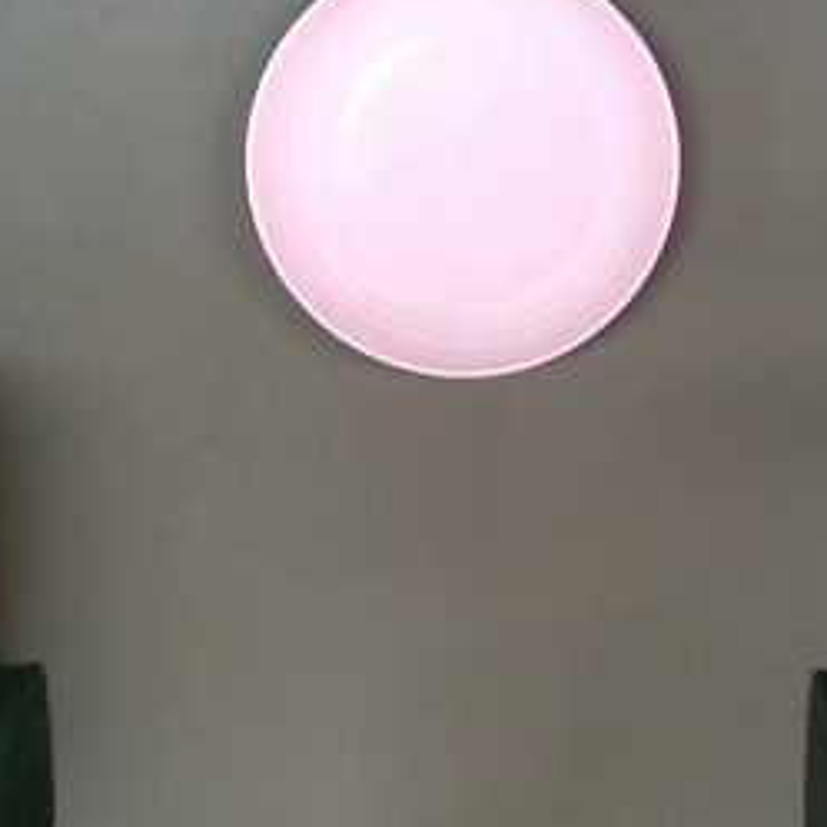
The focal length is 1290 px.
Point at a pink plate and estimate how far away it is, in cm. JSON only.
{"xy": [466, 157], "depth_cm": 61.3}
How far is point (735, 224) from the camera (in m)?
0.617
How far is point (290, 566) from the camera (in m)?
0.648
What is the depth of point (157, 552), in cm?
65.0
